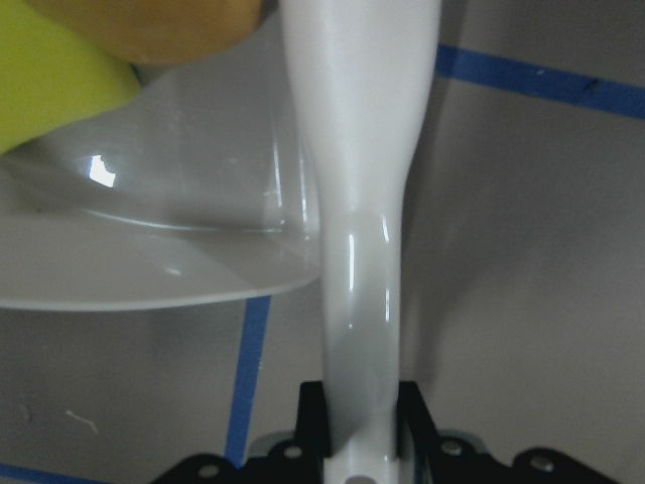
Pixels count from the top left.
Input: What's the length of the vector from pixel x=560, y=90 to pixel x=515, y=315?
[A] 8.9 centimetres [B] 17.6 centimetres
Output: A
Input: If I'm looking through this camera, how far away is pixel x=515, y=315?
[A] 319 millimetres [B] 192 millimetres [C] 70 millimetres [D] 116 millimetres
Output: B
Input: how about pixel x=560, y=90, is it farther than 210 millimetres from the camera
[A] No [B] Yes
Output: A
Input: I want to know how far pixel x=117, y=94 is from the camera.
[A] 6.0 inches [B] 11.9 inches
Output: A
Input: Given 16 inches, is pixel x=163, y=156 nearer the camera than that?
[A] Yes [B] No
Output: A
